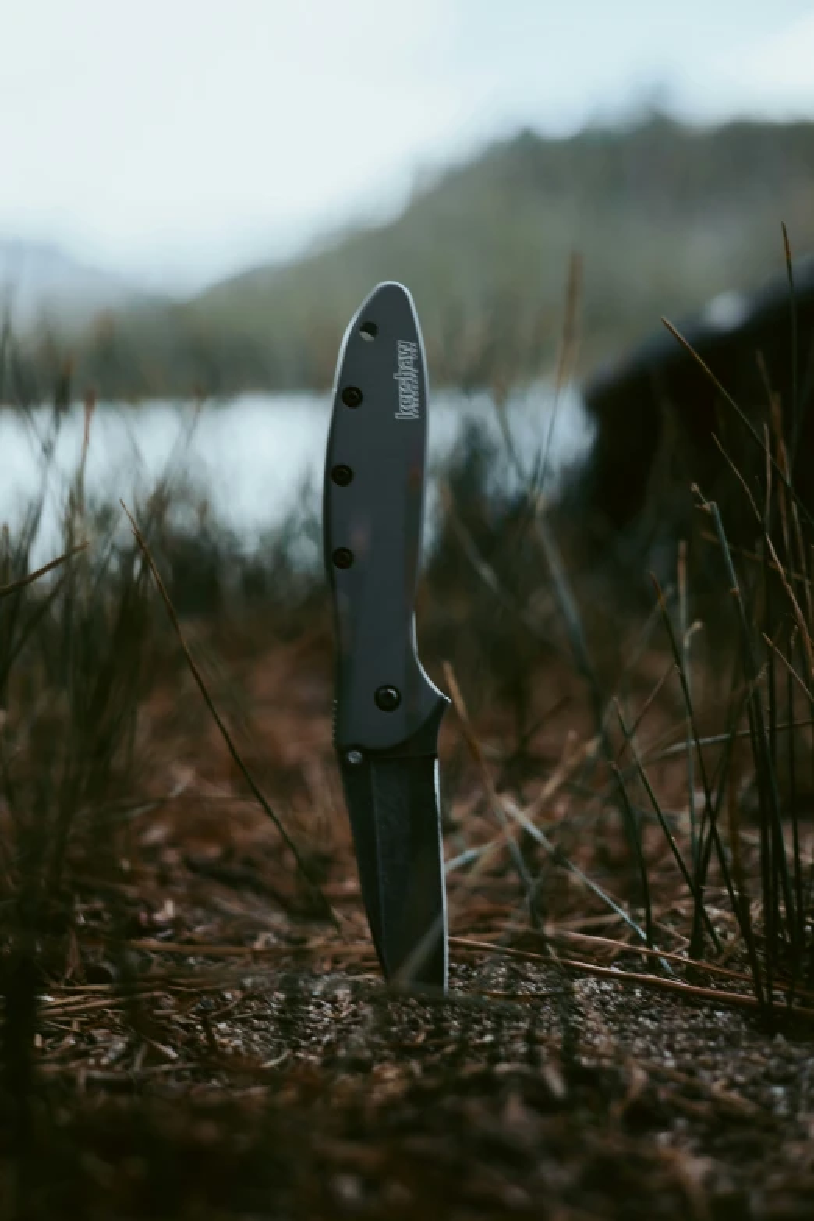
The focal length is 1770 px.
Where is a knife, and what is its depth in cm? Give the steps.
Position in the image: (387, 638)
Opposite edges: (375, 289), (406, 981)
Apparent size = √((406 − 375)² + (981 − 289)²) = 693 px
Actual size ≈ 14.9 cm
Distance from the camera = focal length × actual size / apparent size = 1770 × 14.9 / 693 = 38.1 cm
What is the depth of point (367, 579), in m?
0.38
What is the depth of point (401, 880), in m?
0.39
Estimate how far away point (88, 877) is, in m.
0.48
